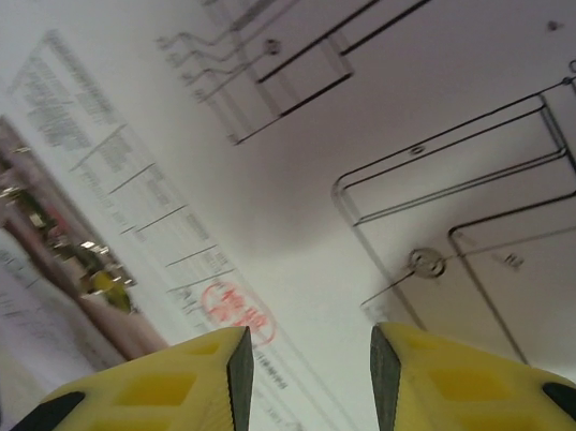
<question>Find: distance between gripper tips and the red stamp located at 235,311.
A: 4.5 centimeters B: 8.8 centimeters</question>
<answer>A</answer>
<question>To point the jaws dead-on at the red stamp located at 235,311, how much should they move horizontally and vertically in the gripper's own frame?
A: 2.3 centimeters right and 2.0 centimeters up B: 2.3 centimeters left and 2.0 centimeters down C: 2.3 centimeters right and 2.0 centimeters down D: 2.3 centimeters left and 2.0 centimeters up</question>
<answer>B</answer>
